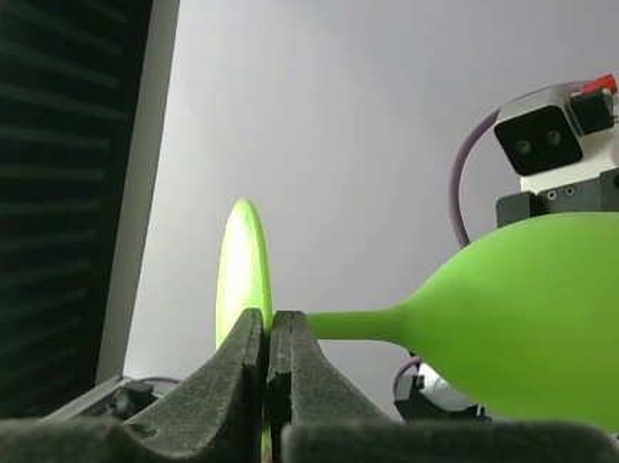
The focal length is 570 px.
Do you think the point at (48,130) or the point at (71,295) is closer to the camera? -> The point at (48,130) is nearer the lens.
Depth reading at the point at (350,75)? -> I'd estimate 86.8 cm.
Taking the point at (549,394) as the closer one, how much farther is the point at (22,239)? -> 206.1 cm.
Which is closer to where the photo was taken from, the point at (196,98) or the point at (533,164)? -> I'd say the point at (533,164).
